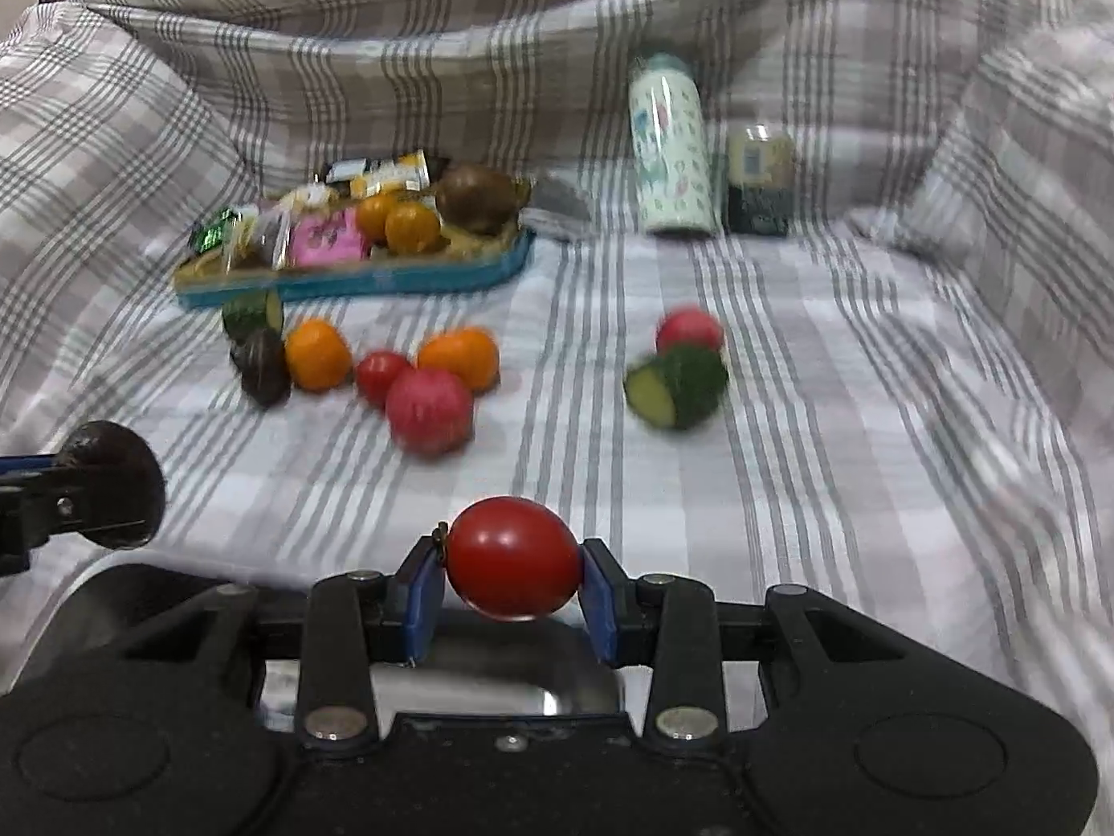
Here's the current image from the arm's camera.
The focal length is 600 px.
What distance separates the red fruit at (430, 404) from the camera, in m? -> 0.272 meters.
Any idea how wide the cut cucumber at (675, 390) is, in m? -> 0.049 meters.
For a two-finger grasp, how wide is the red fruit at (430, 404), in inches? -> 1.6 inches.
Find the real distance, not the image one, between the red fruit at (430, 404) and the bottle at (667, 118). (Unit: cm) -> 34.6 centimeters.
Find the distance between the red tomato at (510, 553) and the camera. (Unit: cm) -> 13.0 centimeters.
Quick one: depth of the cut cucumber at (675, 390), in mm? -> 267 millimeters.
